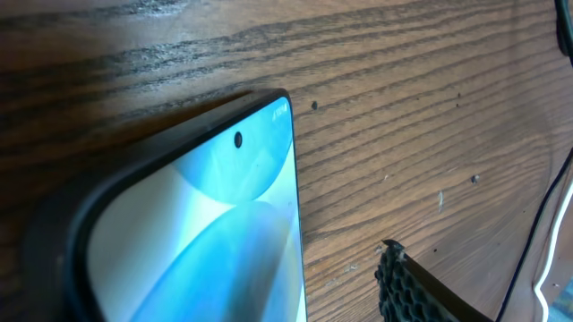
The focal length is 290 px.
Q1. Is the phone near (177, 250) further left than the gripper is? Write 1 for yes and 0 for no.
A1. 1

